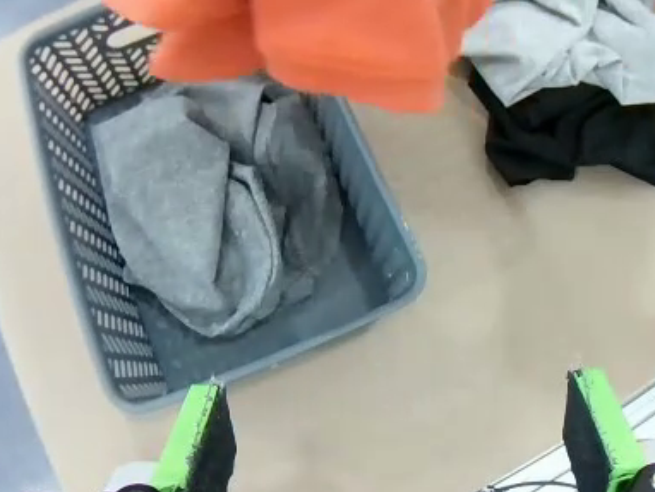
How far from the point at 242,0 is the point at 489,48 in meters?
0.368

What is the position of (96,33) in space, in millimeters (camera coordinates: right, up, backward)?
(-191, 169, -464)

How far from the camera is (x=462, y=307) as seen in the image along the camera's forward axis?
0.516 meters

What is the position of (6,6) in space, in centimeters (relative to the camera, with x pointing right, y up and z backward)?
(-99.0, 70.3, -161.7)

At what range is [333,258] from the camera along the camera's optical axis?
20.54 inches

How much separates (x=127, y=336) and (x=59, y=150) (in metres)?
0.154

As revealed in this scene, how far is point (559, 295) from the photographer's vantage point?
0.517 metres

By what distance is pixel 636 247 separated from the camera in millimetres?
526

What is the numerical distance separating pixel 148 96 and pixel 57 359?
25.3 centimetres

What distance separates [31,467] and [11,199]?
1044 millimetres

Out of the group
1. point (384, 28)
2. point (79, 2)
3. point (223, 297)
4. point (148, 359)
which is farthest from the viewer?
point (79, 2)

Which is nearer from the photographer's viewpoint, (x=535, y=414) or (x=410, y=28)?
(x=410, y=28)

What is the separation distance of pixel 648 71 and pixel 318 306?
1.199ft

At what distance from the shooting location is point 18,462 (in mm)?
1315

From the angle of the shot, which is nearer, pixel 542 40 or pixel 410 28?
pixel 410 28

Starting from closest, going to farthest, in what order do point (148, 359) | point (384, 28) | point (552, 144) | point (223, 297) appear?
1. point (384, 28)
2. point (223, 297)
3. point (148, 359)
4. point (552, 144)

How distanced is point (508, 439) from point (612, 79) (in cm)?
33.0

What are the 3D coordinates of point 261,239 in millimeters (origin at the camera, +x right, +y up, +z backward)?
(-48, 5, -448)

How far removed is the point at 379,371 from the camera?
505mm

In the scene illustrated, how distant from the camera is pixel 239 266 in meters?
0.459

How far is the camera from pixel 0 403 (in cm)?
134.9

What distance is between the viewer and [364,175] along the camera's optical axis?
0.431 meters
